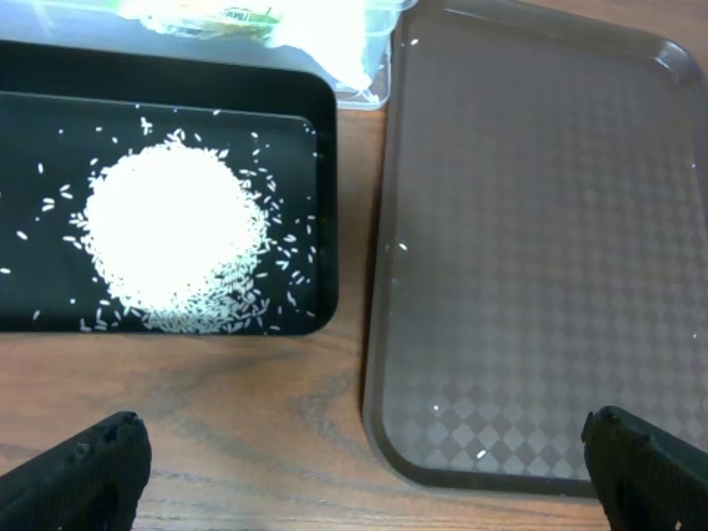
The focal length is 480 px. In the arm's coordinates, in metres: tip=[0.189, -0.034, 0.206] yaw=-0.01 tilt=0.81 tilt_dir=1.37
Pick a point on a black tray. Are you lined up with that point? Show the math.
Black tray: at (0, 105)
Going straight down, the gripper lands at: (290, 435)
Gap right in the image ≈ -0.211 m
Gap up in the image ≈ 0.211 m
Image right, in the arm's axes = (cos(yaw), sin(yaw)) = (cos(-0.01), sin(-0.01)) = (1.000, -0.010)
Image up, in the arm's axes = (-sin(yaw), cos(yaw)) = (0.010, 1.000)
Move = gap right * image right + gap up * image up = -0.211 * (1.000, -0.010) + 0.211 * (0.010, 1.000) = (-0.209, 0.213) m
New position = tip + move = (0.189, -0.034) + (-0.209, 0.213) = (-0.020, 0.179) m
Length of the move = sqrt((-0.209)^2 + 0.213^2) = 0.298 m
Lined up (within 0.02 m)? 0.298 >= 0.02, so no
